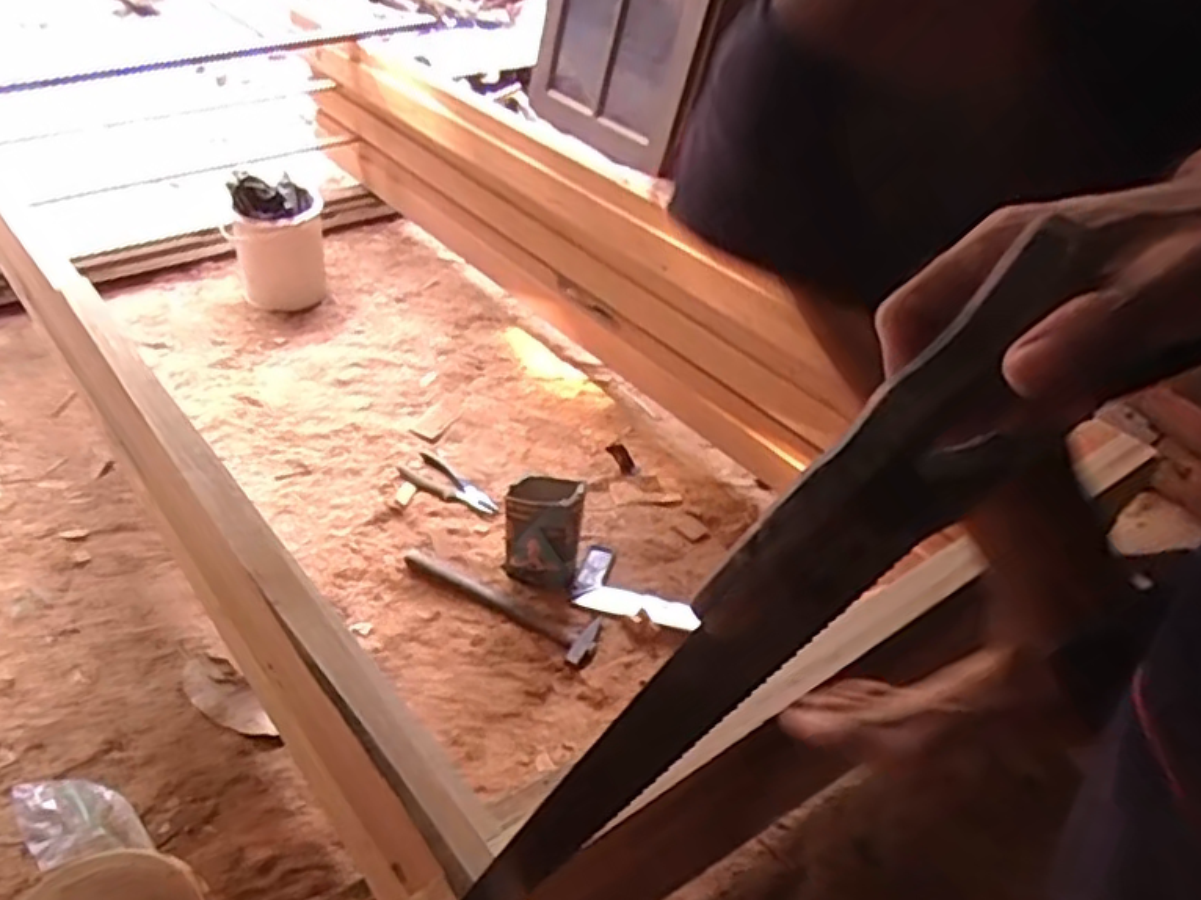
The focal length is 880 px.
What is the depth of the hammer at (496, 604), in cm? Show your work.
Edges: (403, 562), (600, 642)
Actual span across the view ≈ 30.5 cm
Span in pixels = √((600 − 403)² + (642 − 562)²) = 213 px
Distance = focal length × actual span / span in pixels = 880 × 30.5 / 213 = 126.0 cm
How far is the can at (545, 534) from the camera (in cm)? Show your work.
Edges: (546, 475), (546, 590)
Actual span across the view ≈ 16.3 cm
Span in pixels = 590 − 475 = 115 px
Distance = focal length × actual span / span in pixels = 880 × 16.3 / 115 = 124.7 cm
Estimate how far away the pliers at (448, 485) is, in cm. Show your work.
Edges: (419, 455), (499, 511)
Actual span across the view ≈ 15.9 cm
Span in pixels = √((499 − 419)² + (511 − 455)²) = 98 px
Distance = focal length × actual span / span in pixels = 880 × 15.9 / 98 = 142.8 cm
